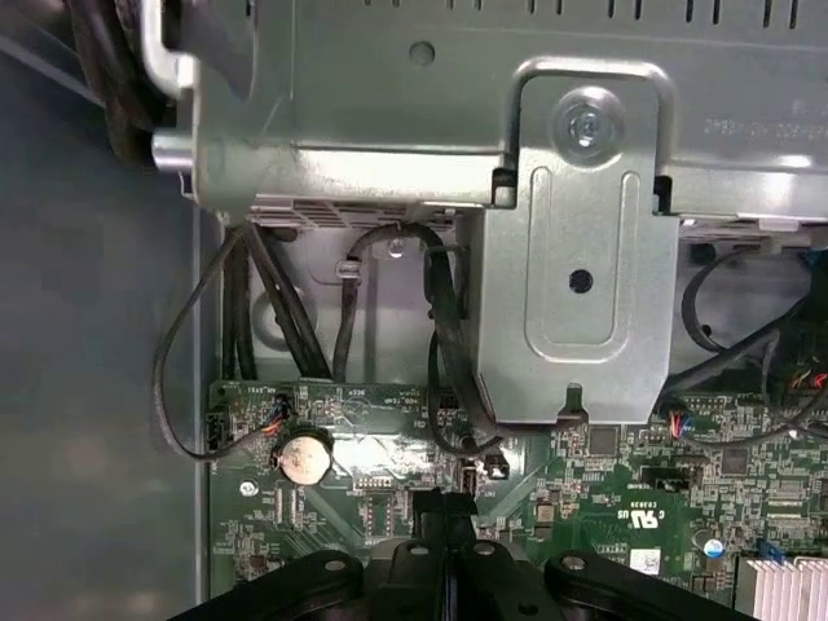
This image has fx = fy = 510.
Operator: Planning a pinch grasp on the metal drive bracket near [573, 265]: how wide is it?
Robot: ~51 mm
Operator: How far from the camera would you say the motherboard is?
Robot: ~222 mm
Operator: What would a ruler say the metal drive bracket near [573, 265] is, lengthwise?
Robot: ~78 mm
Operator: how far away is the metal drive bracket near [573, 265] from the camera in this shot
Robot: ~126 mm
